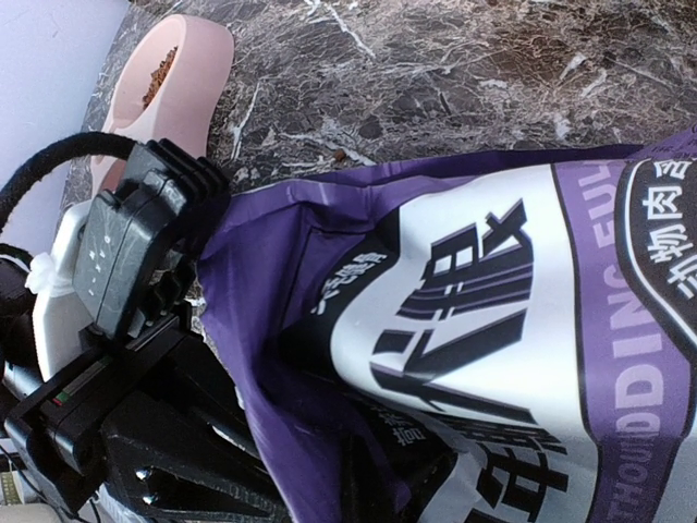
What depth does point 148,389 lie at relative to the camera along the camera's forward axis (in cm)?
11.8

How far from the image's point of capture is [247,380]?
79 millimetres

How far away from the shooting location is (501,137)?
0.180m

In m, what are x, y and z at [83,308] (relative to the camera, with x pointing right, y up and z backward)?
(-0.088, -0.016, -0.108)

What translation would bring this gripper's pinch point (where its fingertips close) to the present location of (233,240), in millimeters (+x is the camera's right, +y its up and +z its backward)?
(-32, 58, -15)

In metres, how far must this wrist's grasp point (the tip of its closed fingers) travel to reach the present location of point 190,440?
0.050

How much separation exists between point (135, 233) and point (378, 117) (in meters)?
0.182

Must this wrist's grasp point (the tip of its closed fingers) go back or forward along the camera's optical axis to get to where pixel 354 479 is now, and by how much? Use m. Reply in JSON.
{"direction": "back", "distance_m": 0.024}

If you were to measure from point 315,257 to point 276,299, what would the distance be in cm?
1.9

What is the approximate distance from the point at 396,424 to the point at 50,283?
0.344 ft

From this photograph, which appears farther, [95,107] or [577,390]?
[95,107]

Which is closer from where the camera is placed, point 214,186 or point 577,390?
point 577,390

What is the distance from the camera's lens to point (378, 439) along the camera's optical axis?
0.090 meters

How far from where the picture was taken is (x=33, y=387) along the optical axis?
10.7 cm

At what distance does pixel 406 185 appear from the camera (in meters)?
0.107

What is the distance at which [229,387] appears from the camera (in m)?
0.132

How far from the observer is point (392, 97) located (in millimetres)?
217

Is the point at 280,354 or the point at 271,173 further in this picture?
the point at 271,173

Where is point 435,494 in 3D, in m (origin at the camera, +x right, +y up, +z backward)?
(0.026, -0.062, -0.085)

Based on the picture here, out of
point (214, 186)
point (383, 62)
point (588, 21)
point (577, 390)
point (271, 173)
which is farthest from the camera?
point (271, 173)

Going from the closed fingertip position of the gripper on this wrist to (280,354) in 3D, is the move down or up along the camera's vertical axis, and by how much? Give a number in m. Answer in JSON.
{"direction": "up", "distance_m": 0.029}

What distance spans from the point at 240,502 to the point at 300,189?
118mm

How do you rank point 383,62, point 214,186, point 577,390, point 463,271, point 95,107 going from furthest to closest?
point 95,107
point 383,62
point 214,186
point 463,271
point 577,390

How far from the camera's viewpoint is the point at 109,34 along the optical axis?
54.6 centimetres

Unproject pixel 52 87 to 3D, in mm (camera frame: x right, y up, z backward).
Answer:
(-523, 319, -493)

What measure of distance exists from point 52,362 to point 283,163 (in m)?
0.197

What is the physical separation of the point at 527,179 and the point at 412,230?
0.032m
